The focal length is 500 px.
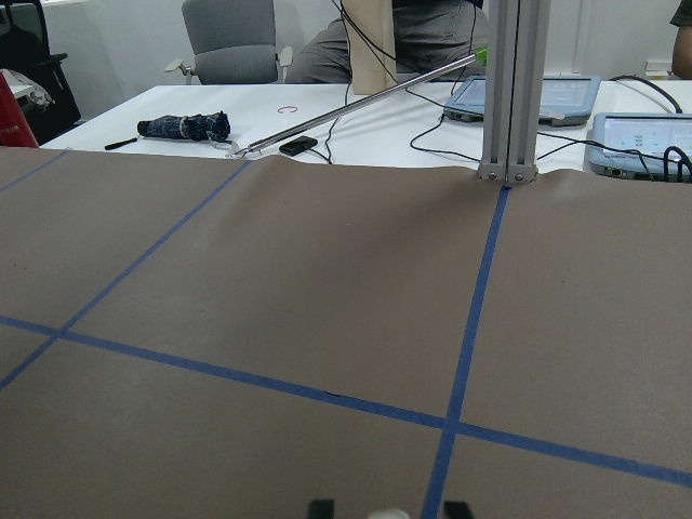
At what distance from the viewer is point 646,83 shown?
1115mm

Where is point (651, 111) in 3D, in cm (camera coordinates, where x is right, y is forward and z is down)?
(61.6, 100.5, -29.5)

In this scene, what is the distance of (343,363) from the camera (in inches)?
17.02

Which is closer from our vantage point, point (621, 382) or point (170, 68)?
point (621, 382)

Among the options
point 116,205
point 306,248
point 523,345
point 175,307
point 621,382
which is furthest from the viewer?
point 116,205

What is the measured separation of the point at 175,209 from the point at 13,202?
0.982 ft

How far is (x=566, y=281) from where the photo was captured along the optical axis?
479 mm

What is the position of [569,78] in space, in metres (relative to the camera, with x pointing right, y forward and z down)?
(0.504, 1.126, -0.405)

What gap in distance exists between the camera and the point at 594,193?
1.955ft

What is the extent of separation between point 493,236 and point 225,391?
326 millimetres

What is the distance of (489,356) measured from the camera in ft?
1.373

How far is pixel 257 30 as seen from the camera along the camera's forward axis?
7.802ft

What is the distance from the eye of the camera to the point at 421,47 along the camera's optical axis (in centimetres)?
147.1

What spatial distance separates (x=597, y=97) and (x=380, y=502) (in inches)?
41.78

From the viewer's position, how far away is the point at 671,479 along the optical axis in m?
0.318

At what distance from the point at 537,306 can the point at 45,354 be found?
0.475 m

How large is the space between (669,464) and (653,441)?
0.017 meters

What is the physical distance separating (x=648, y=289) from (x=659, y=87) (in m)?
0.869

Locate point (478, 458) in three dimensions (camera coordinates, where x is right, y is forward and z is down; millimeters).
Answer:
(92, 347, 140)

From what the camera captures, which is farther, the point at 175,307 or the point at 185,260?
the point at 185,260

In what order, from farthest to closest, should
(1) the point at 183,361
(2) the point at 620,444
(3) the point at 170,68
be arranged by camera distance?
1. (3) the point at 170,68
2. (1) the point at 183,361
3. (2) the point at 620,444

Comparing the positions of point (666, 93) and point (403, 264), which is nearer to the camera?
point (403, 264)

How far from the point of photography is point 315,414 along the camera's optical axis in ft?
1.292
